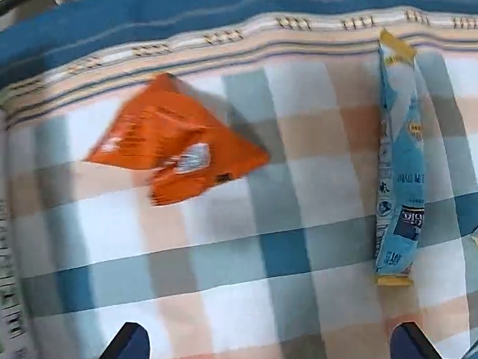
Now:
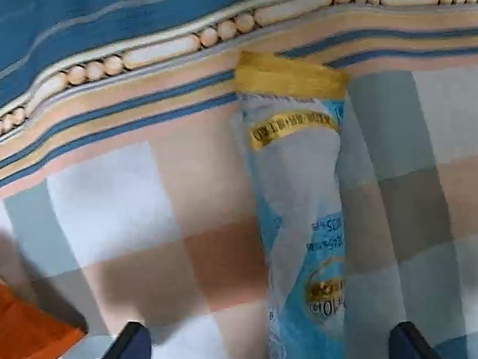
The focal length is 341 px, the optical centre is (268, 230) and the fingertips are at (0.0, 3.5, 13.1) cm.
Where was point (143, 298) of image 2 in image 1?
[313, 139]
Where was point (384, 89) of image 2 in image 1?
[430, 60]
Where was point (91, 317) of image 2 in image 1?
[274, 152]
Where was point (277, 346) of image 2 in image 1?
[387, 169]
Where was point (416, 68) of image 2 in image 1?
[444, 53]
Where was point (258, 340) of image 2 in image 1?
[374, 177]
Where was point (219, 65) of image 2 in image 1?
[356, 37]
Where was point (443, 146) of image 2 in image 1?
[457, 89]
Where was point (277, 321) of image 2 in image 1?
[389, 153]
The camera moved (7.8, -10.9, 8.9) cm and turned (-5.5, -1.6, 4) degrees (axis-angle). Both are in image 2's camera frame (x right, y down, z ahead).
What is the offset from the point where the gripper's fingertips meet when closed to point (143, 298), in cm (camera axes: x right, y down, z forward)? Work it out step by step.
Match in image 1: (313, 139)
Lens distortion: small
With the camera's turn undone = (313, 139) rotated by (5.5, 1.6, -4) degrees = (316, 99)
Disparity in y = 99 - 298 = -199 px
Pixels from centre = 99 - 230 = -131 px
Depth = (focal length * move down - pixels from centre * move ahead) / disparity = (341 * (-10.9) - (-131) * 8.9) / (-199) = (-3716.9 - (-1165.9)) / (-199) = -2551 / (-199) = 12.8 cm
Right of the camera ≈ -5.0 cm
Down from the camera ≈ 2.7 cm
From the fingertips = (right, down, depth) - fingertips = (-5.0, 2.7, 12.8) - (0.0, 3.5, 13.1) = (-5.0, -0.8, -0.3) cm
Is that point where the fingertips would close? maybe
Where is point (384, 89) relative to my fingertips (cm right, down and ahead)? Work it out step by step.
Match in image 1: (430, 60)
Lens distortion: too large to triangulate
Depth ≈ 11.3 cm
Right of the camera ≈ 4.3 cm
Down from the camera ≈ -5.2 cm
From the fingertips = (right, down, depth) - fingertips = (4.3, -5.2, 11.3) - (0.0, 3.5, 13.1) = (4.3, -8.7, -1.8) cm
Is that point where the fingertips would close? no
